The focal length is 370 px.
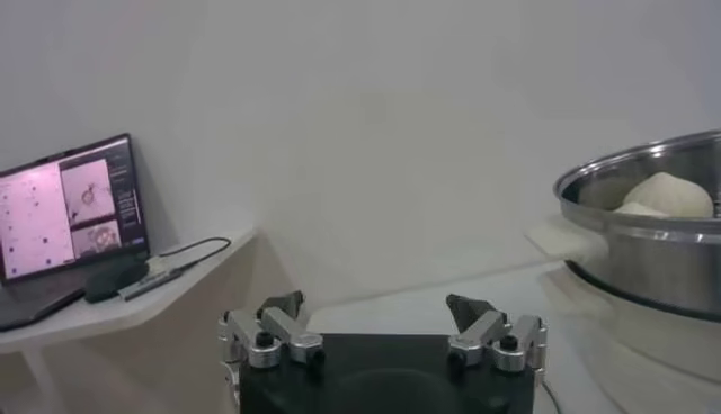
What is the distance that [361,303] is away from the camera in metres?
0.753

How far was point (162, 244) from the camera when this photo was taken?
803mm

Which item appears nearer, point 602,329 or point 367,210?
point 602,329

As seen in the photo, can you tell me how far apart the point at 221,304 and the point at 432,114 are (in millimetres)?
603

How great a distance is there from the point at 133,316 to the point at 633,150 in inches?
25.14

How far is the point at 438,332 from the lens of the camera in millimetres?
588

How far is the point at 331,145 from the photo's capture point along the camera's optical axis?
0.714 metres

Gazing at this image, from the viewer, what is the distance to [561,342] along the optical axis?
1.564 ft

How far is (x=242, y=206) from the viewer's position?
0.764 m

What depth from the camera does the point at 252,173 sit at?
747mm

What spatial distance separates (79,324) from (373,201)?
48.5 cm

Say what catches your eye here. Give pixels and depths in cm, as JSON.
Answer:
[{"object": "steamer", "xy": [642, 243], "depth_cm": 27.3}, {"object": "laptop", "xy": [67, 207], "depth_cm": 76.4}]

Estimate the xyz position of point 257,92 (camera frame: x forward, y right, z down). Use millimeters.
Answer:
(713, -202, -223)

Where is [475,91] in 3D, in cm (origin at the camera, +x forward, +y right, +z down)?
(65.7, 20.2, -20.8)

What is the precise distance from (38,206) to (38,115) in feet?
0.644

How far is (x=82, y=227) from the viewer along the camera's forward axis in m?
0.755

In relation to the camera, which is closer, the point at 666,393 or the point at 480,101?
the point at 666,393

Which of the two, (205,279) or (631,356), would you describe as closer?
(631,356)
